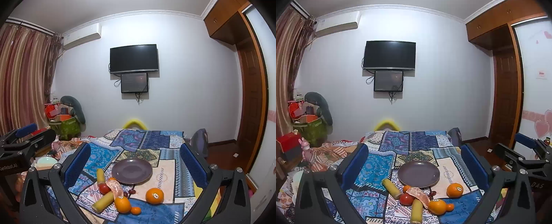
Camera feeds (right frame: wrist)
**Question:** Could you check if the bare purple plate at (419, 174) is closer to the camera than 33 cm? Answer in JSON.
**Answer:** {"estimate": false}

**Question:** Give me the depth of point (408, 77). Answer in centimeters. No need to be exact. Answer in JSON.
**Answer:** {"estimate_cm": 154}

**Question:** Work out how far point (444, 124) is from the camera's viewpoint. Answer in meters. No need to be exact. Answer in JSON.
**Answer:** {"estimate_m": 1.80}

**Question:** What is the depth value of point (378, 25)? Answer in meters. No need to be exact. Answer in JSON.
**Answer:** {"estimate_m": 1.28}

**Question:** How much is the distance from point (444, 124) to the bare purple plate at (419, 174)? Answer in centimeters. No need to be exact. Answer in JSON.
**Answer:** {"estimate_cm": 142}

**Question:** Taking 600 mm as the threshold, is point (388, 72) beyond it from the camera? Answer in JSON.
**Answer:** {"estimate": true}

